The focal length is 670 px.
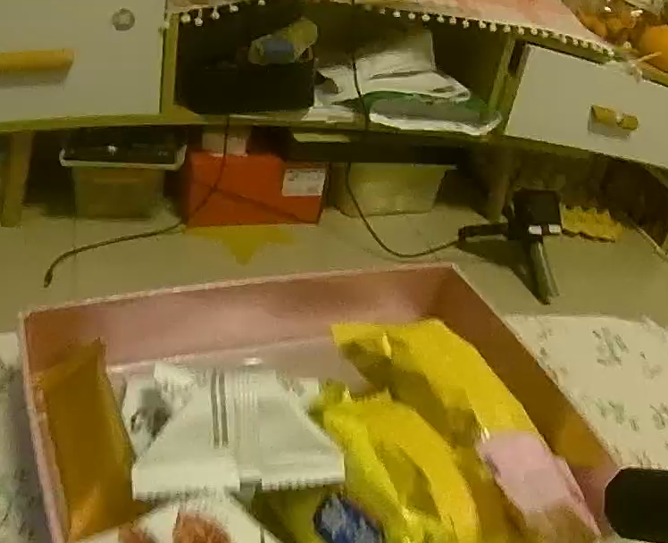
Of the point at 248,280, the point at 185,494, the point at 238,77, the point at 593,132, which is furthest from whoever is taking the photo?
the point at 593,132

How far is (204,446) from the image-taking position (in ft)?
0.755

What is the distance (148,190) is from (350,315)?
2.407 ft

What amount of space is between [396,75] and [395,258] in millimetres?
302

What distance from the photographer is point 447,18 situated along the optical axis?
98.9 centimetres

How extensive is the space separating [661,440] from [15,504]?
38.2 cm

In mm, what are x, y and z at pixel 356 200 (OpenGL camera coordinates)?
(41, 124, -1164)

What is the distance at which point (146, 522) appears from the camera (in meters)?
0.205

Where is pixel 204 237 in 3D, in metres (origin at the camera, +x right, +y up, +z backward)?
(-0.205, 0.057, -1.057)

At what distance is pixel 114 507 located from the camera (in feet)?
0.758

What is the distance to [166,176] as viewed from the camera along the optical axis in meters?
1.076

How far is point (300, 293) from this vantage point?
14.31 inches

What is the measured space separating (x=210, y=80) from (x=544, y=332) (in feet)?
2.131

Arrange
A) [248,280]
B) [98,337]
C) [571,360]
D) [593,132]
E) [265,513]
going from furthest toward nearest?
[593,132]
[571,360]
[248,280]
[98,337]
[265,513]

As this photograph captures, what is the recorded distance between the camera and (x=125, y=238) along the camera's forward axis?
101.6 cm

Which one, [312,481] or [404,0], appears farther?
[404,0]

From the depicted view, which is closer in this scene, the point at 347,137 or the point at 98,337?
the point at 98,337

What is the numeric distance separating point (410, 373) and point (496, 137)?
894 millimetres

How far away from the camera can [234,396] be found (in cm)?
23.7

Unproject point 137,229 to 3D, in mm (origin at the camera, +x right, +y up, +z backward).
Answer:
(-309, 74, -1039)

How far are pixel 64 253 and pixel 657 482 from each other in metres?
0.948

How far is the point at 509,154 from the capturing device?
4.010 feet

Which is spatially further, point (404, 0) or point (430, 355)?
point (404, 0)
